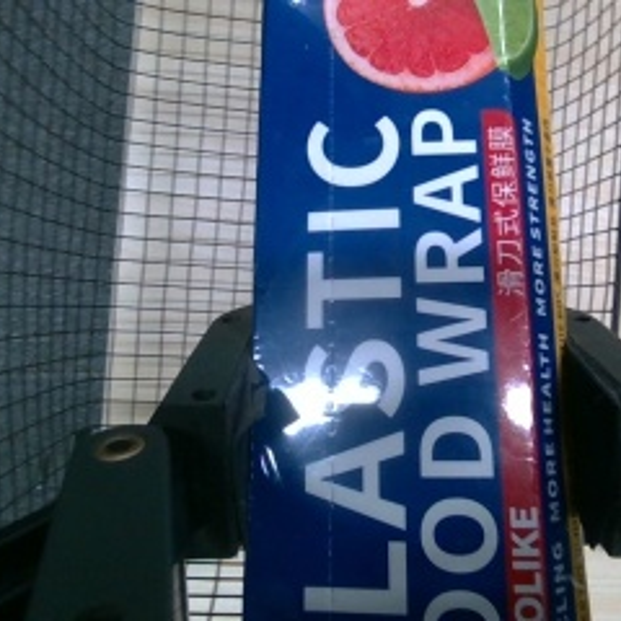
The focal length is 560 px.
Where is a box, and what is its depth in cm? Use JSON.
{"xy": [397, 322], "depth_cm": 8.4}
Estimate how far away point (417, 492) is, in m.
0.079
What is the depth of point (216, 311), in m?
0.348
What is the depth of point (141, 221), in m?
0.342
